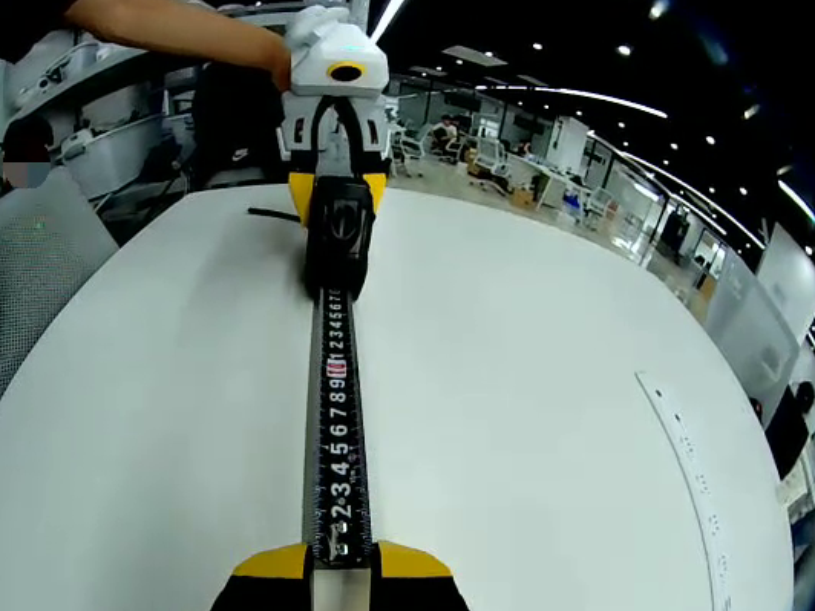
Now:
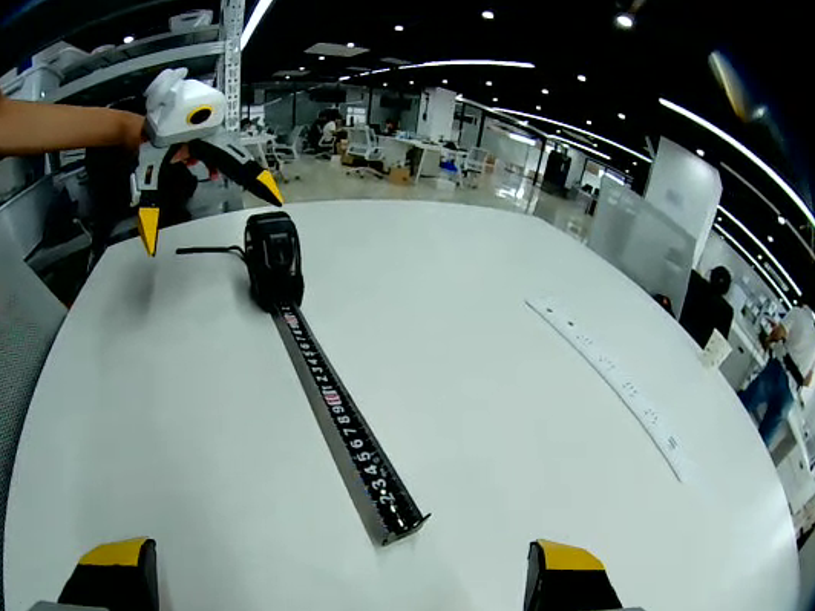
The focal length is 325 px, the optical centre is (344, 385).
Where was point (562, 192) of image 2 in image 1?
[676, 257]
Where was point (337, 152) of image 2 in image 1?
[465, 160]
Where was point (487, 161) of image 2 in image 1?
[610, 206]
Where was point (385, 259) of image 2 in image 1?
[481, 271]
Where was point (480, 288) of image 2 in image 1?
[584, 337]
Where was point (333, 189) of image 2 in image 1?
[452, 193]
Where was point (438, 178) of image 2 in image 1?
[560, 211]
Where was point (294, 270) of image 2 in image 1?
[359, 252]
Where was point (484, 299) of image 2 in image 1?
[587, 353]
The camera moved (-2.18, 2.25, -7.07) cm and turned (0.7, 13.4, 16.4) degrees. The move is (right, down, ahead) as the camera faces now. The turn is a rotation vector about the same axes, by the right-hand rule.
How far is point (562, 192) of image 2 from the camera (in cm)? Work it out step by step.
In image 1: (676, 257)
Lens distortion: too large to triangulate
Estimated depth ≈ 398.1 cm
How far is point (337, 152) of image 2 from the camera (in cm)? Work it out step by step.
In image 1: (465, 160)
Lens distortion: too large to triangulate
Estimated depth ≈ 426.2 cm
